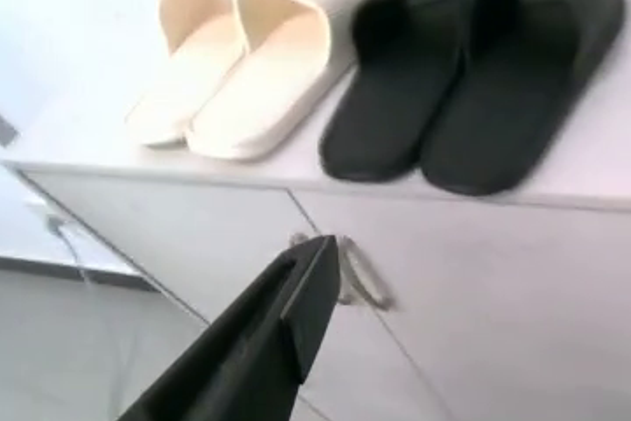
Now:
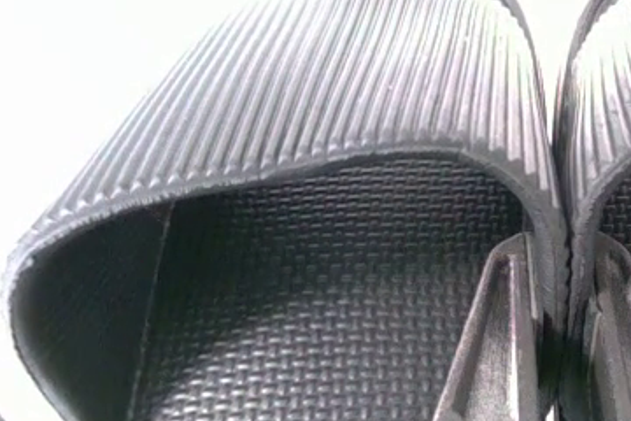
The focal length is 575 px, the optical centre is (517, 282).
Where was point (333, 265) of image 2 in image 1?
out of view
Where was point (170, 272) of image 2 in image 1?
out of view
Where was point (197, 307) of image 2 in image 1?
out of view
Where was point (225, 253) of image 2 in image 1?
out of view
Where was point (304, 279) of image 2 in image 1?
out of view
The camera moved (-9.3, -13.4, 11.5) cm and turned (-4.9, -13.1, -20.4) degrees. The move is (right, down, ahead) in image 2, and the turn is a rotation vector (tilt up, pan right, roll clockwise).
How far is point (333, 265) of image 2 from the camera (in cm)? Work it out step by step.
Match in image 1: out of view, so can't triangulate
Depth ≈ 13.4 cm
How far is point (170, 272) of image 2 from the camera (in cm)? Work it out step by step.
Match in image 1: out of view, so can't triangulate
Depth ≈ 12.8 cm
